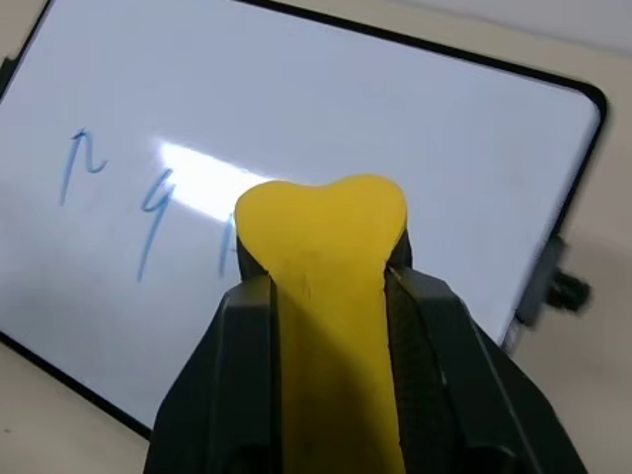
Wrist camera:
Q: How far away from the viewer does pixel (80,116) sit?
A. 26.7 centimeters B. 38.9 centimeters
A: A
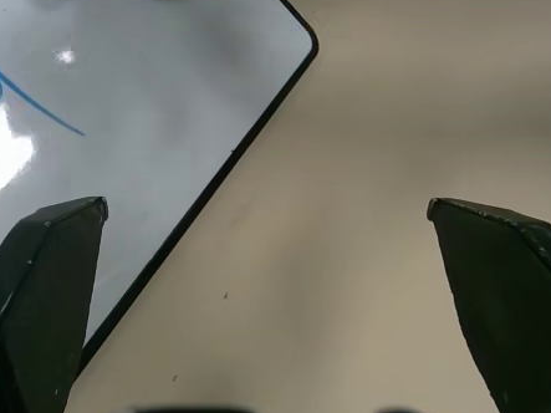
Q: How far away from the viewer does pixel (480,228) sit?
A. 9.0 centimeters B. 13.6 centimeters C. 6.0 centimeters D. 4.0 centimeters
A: A
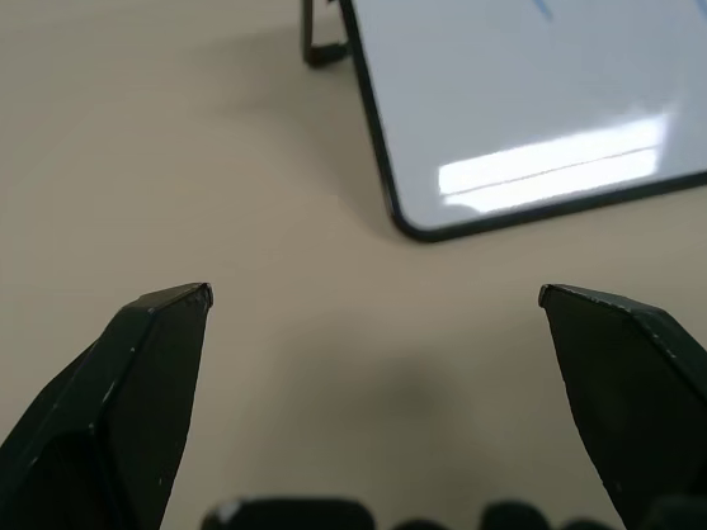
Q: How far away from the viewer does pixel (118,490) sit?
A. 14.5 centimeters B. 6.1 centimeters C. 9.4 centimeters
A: B
